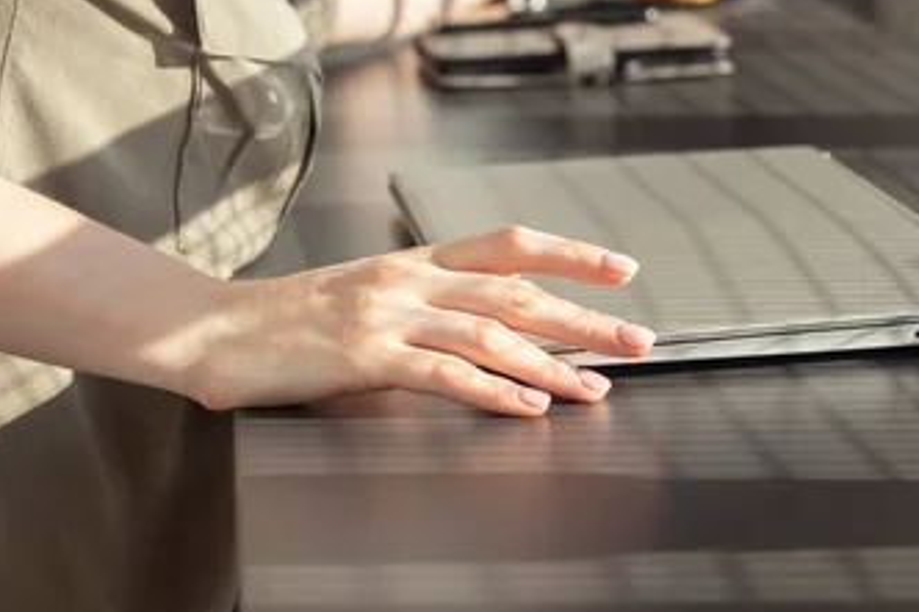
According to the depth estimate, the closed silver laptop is 140 cm from the camera.
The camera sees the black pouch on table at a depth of 193 cm.
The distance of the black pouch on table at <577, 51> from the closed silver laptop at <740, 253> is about 56 cm.
